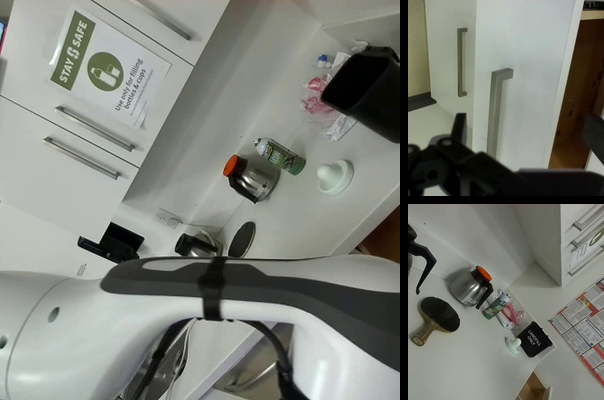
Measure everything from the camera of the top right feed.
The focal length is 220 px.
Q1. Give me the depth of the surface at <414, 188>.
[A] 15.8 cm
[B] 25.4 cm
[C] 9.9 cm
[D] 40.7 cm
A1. [C] 9.9 cm

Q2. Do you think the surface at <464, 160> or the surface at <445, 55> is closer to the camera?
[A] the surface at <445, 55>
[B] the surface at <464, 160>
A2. [B] the surface at <464, 160>

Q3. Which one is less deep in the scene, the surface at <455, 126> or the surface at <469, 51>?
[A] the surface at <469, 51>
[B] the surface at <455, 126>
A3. [B] the surface at <455, 126>

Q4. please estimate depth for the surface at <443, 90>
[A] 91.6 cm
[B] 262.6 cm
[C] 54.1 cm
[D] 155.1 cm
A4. [A] 91.6 cm

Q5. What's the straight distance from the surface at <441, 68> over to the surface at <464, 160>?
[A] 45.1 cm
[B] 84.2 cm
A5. [B] 84.2 cm

